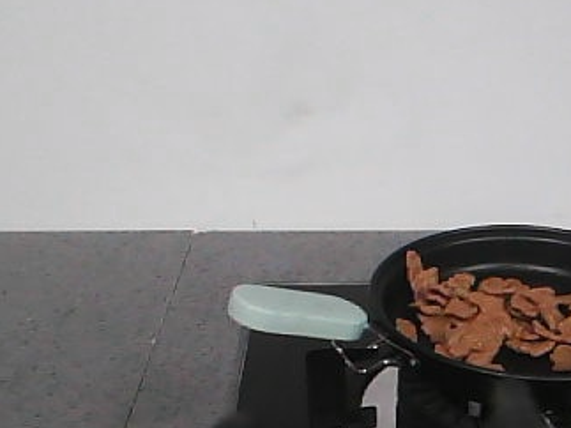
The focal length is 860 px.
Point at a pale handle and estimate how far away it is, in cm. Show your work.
Pixel: (260, 308)
Endpoints: (228, 304), (367, 321)
Size in pixels = √((367 − 228)² + (321 − 304)²) = 140 px
True size ≈ 6.5 cm
Distance from the camera = focal length × true size ÷ size in pixels = 860 × 6.5 ÷ 140 = 39.9 cm
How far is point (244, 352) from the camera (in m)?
0.560
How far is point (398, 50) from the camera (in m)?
0.655
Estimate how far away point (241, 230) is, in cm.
72.2
